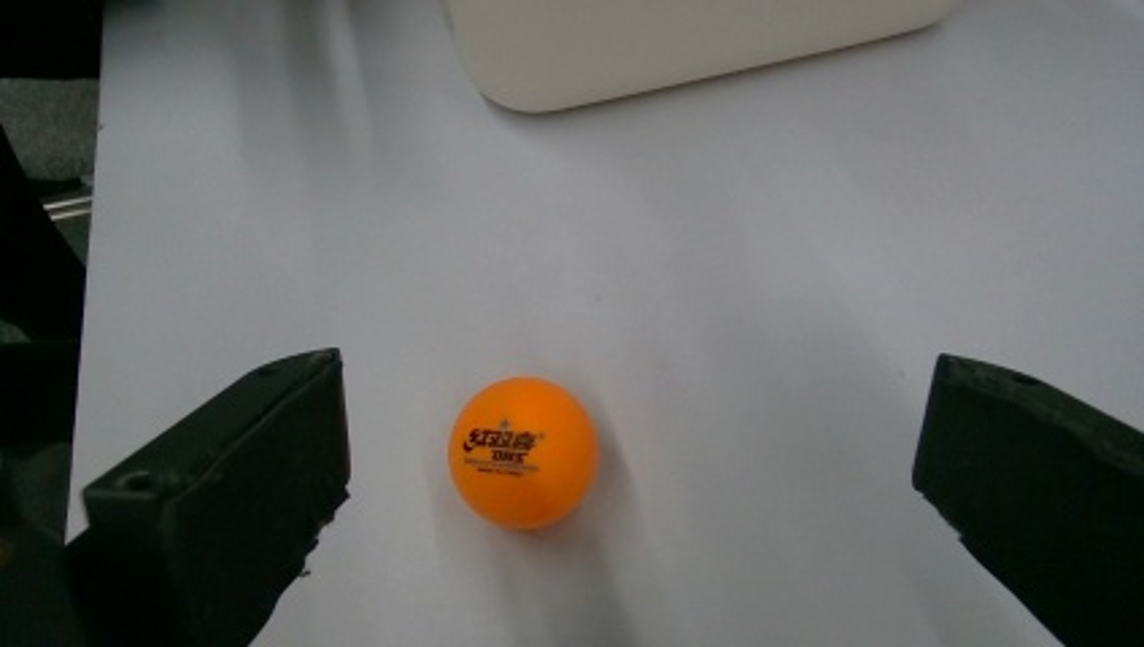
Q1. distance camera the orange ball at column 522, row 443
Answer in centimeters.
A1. 14.3

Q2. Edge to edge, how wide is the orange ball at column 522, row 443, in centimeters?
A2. 3.7

